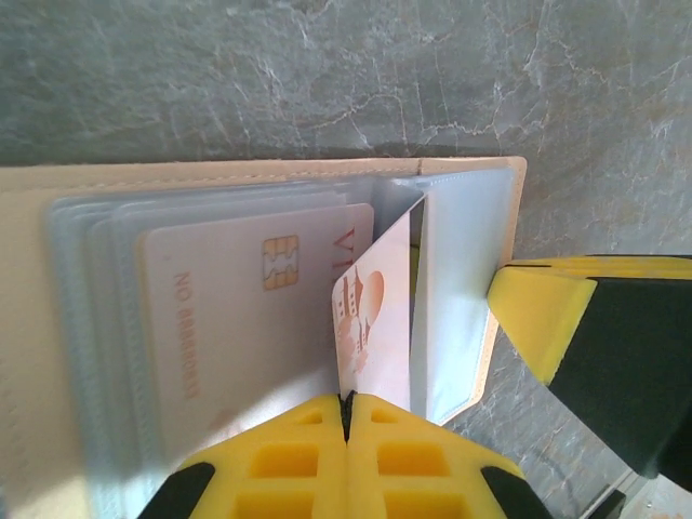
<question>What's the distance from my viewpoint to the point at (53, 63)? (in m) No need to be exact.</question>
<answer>0.07 m</answer>
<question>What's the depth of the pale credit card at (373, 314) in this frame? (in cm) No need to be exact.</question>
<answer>10 cm</answer>
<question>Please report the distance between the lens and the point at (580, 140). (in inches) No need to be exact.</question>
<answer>7 in</answer>
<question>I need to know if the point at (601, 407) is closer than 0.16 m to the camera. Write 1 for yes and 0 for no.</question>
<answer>1</answer>
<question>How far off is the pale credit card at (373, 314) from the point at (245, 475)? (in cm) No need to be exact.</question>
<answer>5 cm</answer>
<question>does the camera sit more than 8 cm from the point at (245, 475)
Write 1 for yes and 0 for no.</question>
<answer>0</answer>
